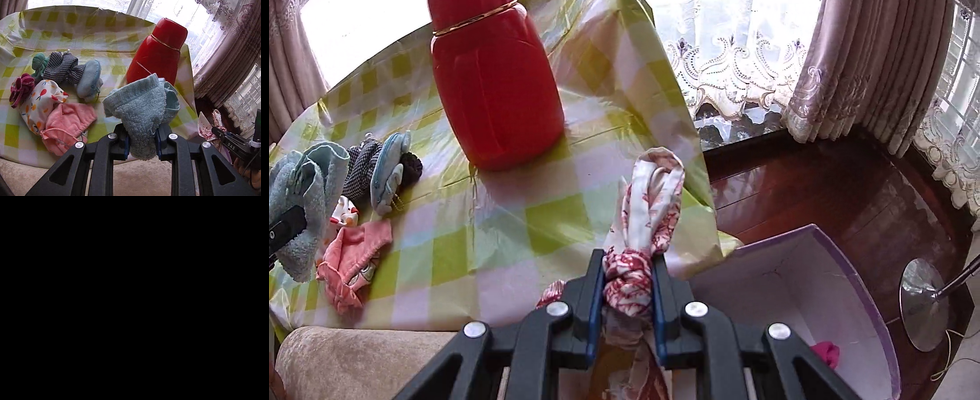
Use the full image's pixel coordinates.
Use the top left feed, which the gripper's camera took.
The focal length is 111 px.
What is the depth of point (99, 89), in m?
0.24
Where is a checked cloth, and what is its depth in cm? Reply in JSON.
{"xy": [63, 68], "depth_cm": 22.0}
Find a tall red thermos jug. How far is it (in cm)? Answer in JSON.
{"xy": [158, 55], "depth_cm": 26.7}
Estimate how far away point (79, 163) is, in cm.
4.7
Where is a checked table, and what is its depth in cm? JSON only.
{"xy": [111, 70], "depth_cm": 37.8}
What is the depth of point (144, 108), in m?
0.09
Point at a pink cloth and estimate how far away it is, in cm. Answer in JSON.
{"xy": [68, 124], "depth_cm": 17.2}
